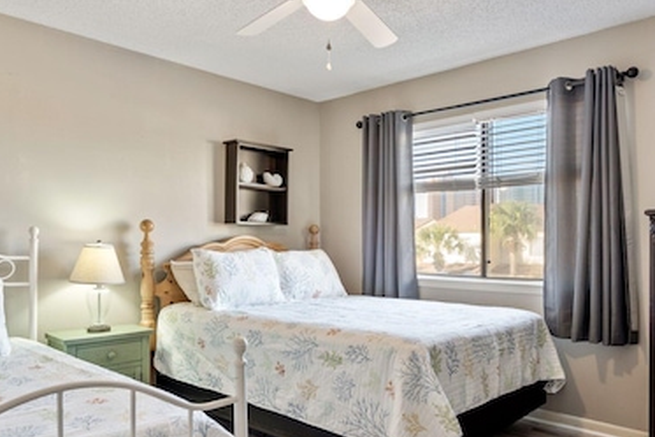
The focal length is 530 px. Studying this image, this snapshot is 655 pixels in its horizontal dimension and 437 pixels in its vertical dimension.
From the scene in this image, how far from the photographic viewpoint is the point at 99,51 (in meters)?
3.56

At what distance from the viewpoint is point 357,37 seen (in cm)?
340

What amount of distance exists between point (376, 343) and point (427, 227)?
6.45ft

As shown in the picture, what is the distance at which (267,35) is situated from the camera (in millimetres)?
3410

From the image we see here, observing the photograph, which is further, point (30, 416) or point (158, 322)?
point (158, 322)

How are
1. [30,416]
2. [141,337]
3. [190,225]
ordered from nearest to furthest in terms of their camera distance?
[30,416] < [141,337] < [190,225]

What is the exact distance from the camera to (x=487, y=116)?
3.82m

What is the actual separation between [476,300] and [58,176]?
2.90 metres

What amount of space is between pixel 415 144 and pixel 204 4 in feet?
6.57

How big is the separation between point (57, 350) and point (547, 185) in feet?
10.1

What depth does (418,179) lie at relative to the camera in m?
4.26

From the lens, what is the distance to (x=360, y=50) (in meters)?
3.62

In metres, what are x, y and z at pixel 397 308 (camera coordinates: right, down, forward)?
(0.46, 0.59, 3.41)

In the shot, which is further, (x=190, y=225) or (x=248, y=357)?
(x=190, y=225)

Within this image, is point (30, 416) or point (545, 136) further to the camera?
point (545, 136)

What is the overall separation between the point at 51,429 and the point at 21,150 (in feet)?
7.29

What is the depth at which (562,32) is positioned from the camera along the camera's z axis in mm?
3306

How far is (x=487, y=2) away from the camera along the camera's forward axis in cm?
290

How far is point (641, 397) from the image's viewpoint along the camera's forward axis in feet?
9.82

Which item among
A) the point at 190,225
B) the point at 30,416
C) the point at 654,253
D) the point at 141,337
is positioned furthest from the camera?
the point at 190,225

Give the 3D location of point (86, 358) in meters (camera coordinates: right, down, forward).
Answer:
(-1.36, 0.80, 3.01)

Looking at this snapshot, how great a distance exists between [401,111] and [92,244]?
2441mm

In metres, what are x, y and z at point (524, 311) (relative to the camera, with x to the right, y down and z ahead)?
(1.24, 0.59, 3.27)
